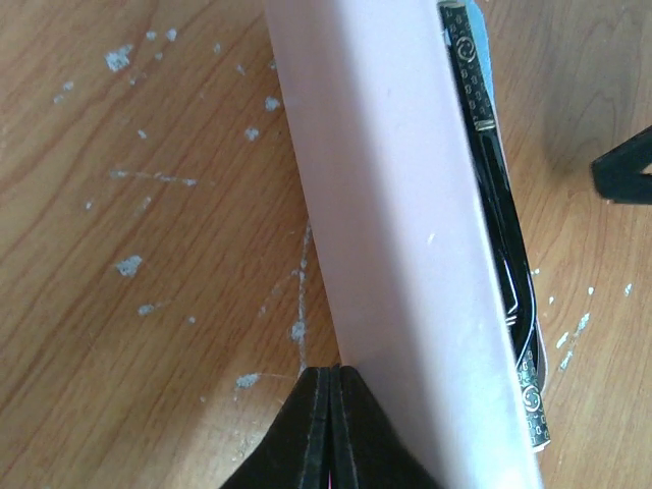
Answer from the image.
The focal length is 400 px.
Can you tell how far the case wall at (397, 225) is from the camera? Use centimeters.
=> 7.7
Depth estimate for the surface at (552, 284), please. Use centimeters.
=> 17.9
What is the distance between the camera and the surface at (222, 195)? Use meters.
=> 0.117
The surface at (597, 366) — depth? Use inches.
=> 7.5
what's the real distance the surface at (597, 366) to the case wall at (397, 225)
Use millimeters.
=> 174
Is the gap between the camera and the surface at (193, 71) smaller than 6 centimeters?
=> No
